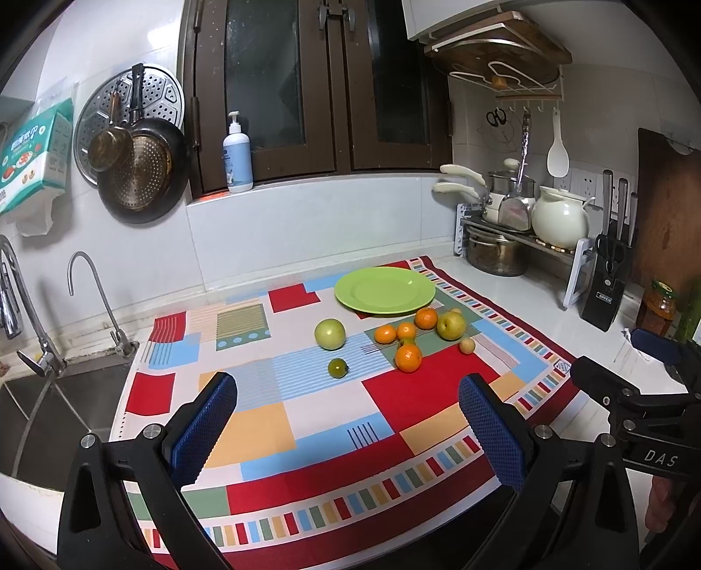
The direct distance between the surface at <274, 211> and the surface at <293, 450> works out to 48.3 cm.
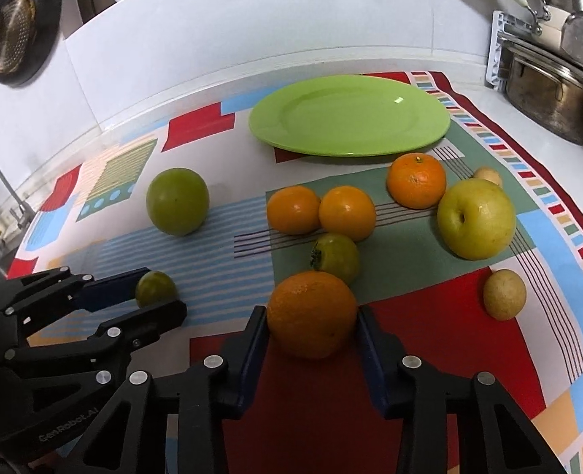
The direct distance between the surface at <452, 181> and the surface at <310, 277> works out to 15.6 cm.
